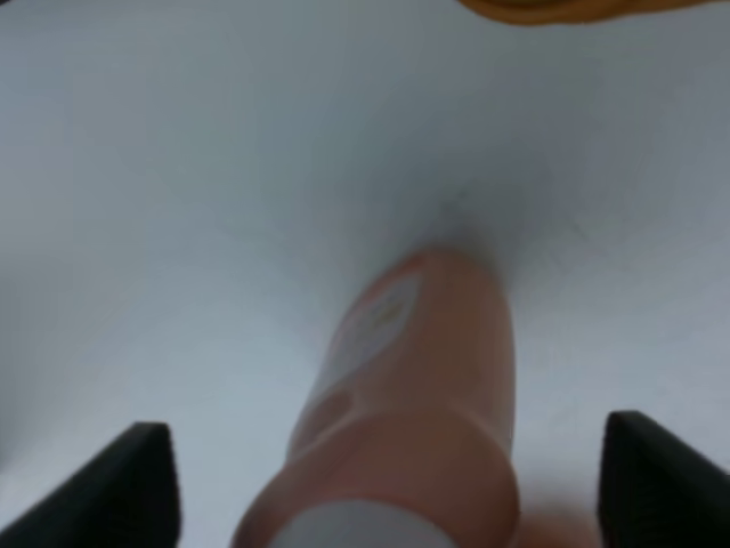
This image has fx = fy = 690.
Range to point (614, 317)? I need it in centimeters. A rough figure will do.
18
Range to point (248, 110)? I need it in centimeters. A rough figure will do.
18
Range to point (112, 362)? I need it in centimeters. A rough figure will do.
20
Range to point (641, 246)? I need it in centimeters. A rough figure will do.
18
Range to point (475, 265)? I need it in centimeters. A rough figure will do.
18
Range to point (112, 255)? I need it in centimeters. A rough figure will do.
19
